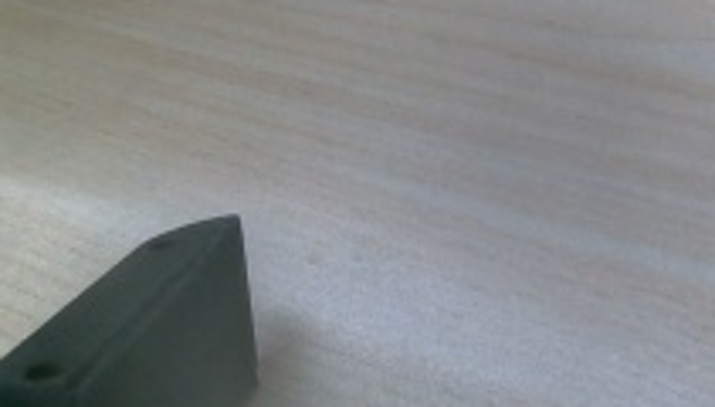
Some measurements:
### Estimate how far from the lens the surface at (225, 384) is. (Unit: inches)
About 3.5in.

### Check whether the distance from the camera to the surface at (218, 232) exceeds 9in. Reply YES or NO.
NO.

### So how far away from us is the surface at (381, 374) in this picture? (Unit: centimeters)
About 10.5cm.

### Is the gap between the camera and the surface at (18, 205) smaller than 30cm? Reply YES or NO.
YES.

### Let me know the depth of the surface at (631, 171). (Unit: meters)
About 0.115m.

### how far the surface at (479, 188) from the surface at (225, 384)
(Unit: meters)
About 0.050m.

